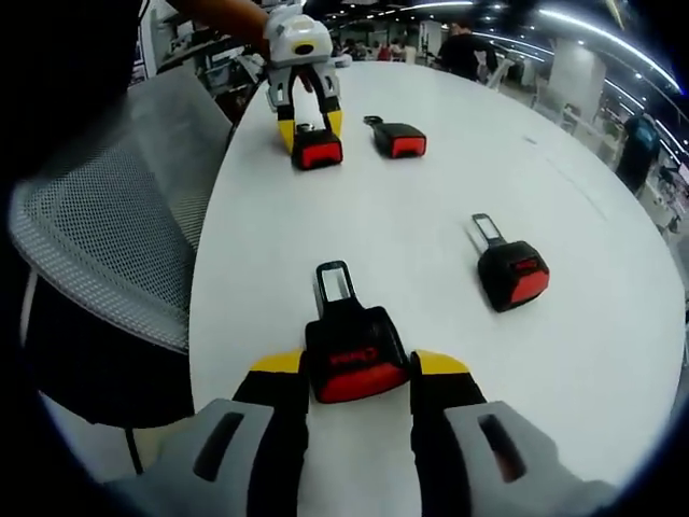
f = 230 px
In this image, is the surface at [284, 177] over 20cm away from the camera?
(A) No
(B) Yes
B
the depth at the surface at [383, 228]?
(A) 9.6cm
(B) 19.8cm
B
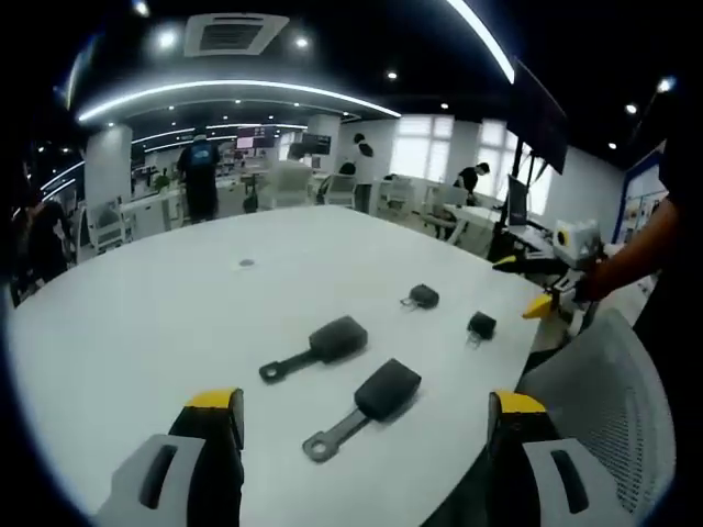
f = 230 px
In this image, is the surface at [319, 139] over 800cm away from the camera?
(A) No
(B) Yes
A
the depth at the surface at [330, 219]?
(A) 219.6cm
(B) 145.4cm
(C) 96.3cm
C
